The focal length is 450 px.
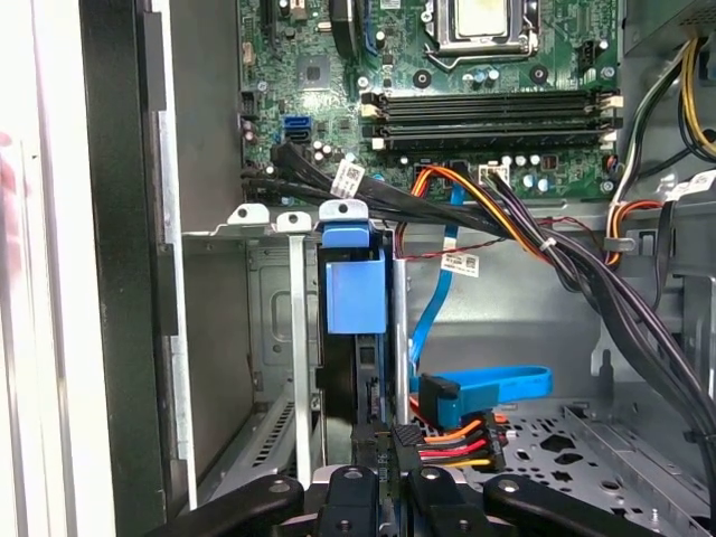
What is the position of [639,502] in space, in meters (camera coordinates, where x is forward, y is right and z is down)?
(0.207, 0.134, 0.108)

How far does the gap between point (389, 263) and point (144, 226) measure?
0.087 m

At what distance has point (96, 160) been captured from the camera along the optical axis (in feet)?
0.475

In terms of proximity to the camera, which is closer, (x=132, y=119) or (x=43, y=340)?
(x=132, y=119)

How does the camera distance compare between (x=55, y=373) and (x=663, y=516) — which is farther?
(x=55, y=373)

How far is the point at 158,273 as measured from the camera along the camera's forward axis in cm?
15.1

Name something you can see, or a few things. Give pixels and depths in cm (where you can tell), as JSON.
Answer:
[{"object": "green motherboard", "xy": [337, 68], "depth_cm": 29.3}, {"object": "silver sheet-metal drive cage", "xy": [251, 337], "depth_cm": 32.0}, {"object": "flat blue data cable", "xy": [492, 385]}]

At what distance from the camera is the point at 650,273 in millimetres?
242

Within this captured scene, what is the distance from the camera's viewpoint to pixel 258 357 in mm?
320

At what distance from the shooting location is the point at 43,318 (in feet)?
1.103

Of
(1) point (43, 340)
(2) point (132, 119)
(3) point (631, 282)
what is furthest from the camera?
(1) point (43, 340)

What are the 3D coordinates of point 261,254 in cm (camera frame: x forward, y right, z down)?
(31.8, -6.8, -1.5)

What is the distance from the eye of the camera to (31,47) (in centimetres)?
32.0

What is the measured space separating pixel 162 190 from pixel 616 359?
0.255 meters

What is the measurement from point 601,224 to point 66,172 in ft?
1.261

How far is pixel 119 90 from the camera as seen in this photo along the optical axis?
14.3 centimetres

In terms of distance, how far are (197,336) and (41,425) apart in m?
0.225

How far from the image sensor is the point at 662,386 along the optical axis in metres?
0.189
